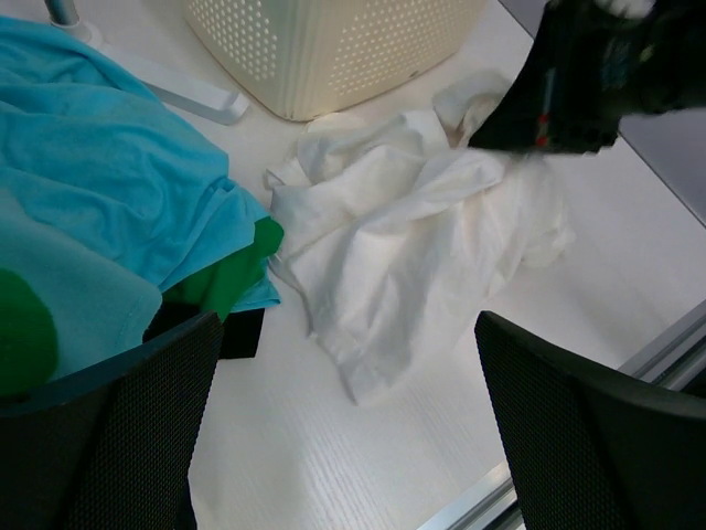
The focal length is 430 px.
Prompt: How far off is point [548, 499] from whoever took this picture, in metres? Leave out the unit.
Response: 0.10

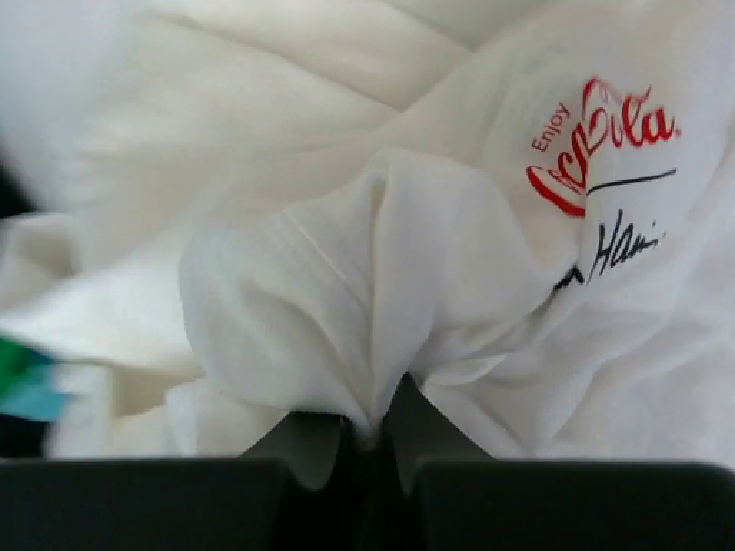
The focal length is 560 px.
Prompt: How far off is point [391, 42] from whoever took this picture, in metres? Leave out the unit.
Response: 0.23

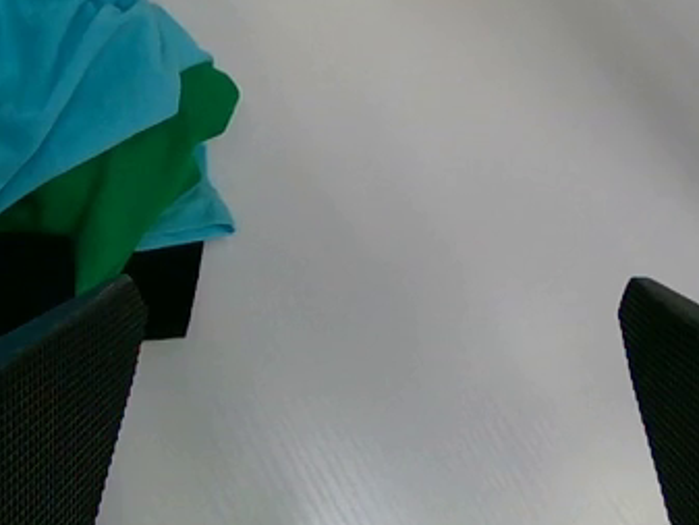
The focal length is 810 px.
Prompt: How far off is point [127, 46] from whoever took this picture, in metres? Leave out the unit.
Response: 0.29

